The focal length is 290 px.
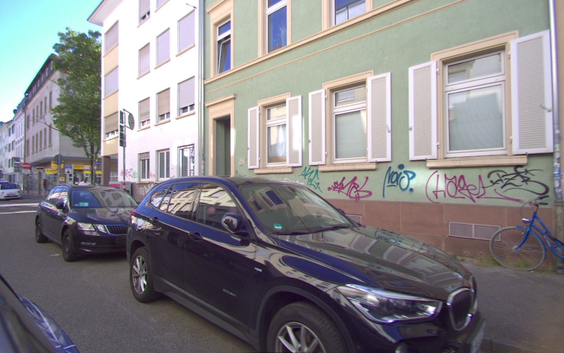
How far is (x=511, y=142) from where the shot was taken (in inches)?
199

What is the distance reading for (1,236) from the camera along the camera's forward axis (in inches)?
315

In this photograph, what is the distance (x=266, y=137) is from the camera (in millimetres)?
9053

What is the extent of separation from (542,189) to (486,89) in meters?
1.95

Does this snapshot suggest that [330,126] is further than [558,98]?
Yes

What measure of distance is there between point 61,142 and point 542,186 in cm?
3327

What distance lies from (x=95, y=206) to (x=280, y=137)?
5033 millimetres

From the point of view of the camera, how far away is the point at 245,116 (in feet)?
31.1

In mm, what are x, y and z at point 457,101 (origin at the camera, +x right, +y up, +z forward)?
(3477, 1386, 5672)

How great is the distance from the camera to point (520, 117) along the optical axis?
4.75m

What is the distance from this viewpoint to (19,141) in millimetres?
43784

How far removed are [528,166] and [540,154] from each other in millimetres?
232

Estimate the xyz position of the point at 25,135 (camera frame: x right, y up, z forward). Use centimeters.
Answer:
(-3513, 545, 4093)

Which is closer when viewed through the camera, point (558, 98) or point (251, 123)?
point (558, 98)

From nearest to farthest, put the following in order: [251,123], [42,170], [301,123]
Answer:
[301,123] < [251,123] < [42,170]

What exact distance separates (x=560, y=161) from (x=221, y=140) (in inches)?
365

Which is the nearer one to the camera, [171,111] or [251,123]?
[251,123]

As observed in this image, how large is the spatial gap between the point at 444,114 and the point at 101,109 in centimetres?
2000

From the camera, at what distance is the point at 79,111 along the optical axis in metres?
21.6

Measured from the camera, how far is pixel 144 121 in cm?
1518

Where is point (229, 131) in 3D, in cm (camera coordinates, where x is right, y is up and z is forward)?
(-188, 169, 1156)

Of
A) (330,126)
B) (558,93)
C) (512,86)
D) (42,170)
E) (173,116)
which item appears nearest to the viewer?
(558,93)

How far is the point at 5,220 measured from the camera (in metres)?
11.9
